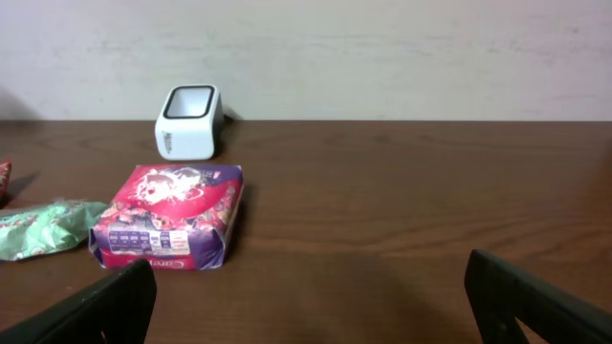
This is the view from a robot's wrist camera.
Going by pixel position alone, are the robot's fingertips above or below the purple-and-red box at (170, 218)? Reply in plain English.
The robot's fingertips appear below the purple-and-red box at (170, 218) in the photo.

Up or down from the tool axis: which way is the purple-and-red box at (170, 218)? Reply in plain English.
Go down.

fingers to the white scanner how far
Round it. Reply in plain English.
Distance is 0.41 meters.

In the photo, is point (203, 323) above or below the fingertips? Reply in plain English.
Point (203, 323) appears below the fingertips in the photo.

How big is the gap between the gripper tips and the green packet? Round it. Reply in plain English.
The gap is 0.33 meters.

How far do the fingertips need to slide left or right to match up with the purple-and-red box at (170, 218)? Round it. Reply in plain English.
About 0.12 meters to the left, I think.

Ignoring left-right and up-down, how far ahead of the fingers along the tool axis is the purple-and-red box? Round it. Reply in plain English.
0.17 meters forward.

